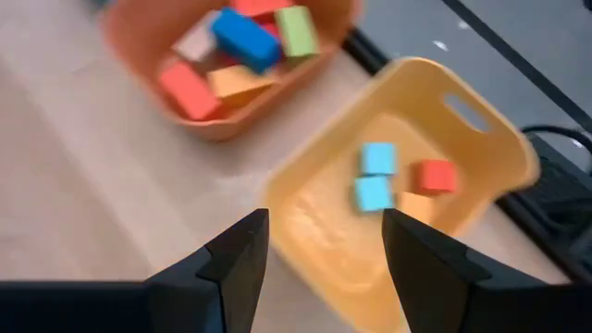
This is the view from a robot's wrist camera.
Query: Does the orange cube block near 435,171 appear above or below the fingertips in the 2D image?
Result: above
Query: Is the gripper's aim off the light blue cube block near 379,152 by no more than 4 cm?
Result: no
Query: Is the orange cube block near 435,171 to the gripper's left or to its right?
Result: right
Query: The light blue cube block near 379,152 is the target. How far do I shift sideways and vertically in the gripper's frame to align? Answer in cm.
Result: 6.5 cm to the right; 2.9 cm down
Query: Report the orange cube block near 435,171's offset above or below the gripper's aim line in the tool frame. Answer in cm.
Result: 4.5 cm down
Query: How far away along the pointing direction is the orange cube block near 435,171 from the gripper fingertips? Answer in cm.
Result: around 16.4 cm
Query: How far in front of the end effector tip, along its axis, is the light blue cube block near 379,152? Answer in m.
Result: around 0.172 m
